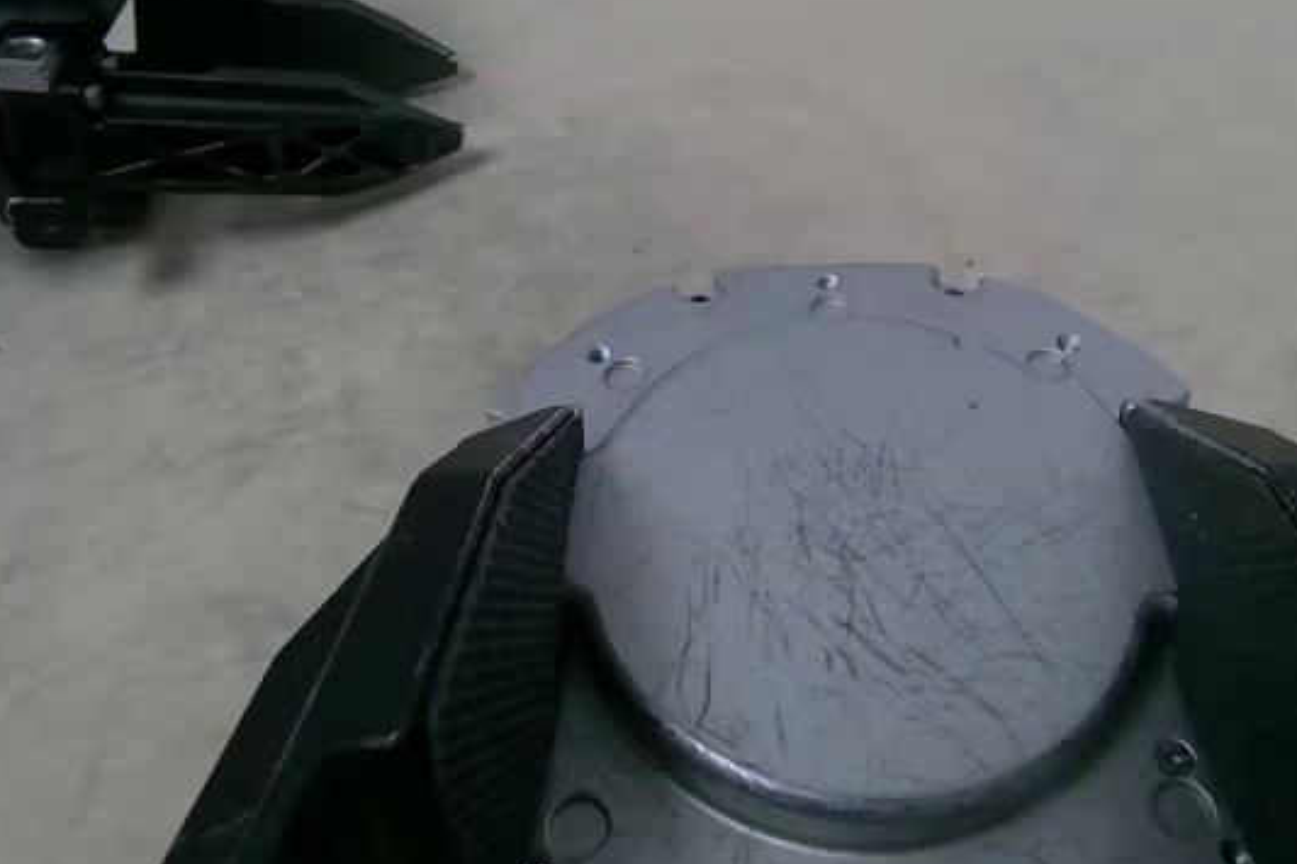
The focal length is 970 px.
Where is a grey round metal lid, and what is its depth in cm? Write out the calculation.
Position in the image: (865, 548)
Endpoints: (573, 535), (1157, 535)
Size in pixels = 1157 - 573 = 584 px
Actual size ≈ 5.8 cm
Distance from the camera = focal length · actual size / size in pixels = 970 · 5.8 / 584 = 9.6 cm
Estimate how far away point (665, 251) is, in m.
0.198
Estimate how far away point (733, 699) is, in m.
0.083
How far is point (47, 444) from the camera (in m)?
0.173
